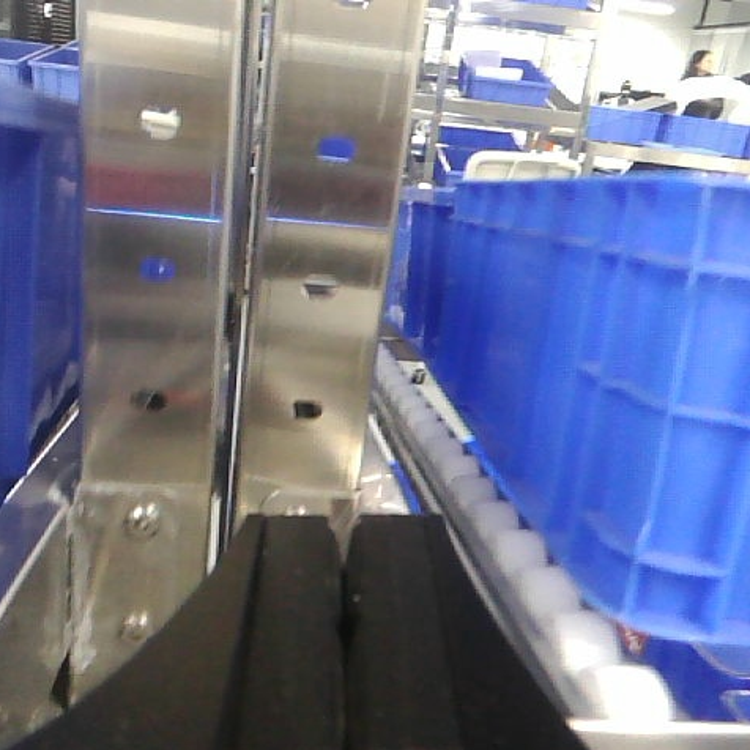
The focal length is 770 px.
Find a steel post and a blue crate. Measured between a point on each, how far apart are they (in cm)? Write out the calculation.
Steel post: pixel (293, 268), depth ~ 27.4 cm
Blue crate: pixel (662, 393), depth ~ 26.6 cm
Difference in the image plane ~ 13.3 cm
Depth difference = 27.4 - 26.6 = 0.8 cm
Straight-line distance = sqrt(difference in the image plane**2 + depth difference**2) = sqrt(13.3**2 + 0.8**2) = 13.3 cm
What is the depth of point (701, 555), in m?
0.272
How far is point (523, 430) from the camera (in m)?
0.402
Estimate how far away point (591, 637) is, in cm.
31.3
